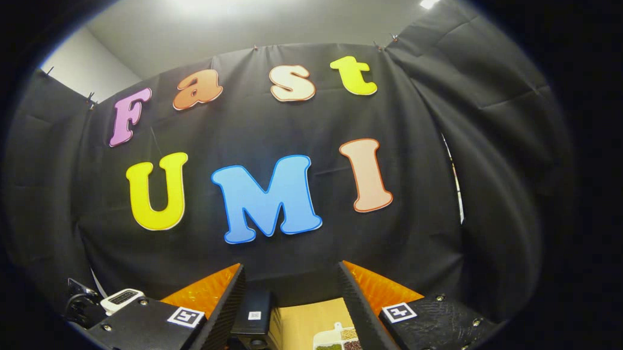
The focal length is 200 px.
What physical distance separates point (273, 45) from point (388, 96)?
680 millimetres

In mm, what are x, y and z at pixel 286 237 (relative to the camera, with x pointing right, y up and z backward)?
(-81, -243, -625)

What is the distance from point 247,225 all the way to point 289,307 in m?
0.410

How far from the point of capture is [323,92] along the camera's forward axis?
2.522 feet

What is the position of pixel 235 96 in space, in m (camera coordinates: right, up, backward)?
(-0.297, 0.371, -0.688)

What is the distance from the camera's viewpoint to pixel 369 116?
0.773 meters

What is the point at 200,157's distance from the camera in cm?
60.8

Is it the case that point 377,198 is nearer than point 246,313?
No

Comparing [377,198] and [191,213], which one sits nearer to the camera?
[191,213]

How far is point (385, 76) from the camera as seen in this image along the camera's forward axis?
2.751 feet

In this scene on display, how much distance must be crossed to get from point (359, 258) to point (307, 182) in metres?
0.382

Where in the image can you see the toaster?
(122, 298)

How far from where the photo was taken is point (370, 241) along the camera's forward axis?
2.200 feet

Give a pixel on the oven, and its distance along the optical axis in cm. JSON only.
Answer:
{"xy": [256, 325], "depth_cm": 29.4}

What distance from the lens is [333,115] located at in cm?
74.4

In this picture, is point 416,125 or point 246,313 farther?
point 416,125

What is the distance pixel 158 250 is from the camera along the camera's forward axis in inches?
19.82

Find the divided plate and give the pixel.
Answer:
[339,343]

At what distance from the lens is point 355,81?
2.626ft

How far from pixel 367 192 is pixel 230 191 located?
1.624ft
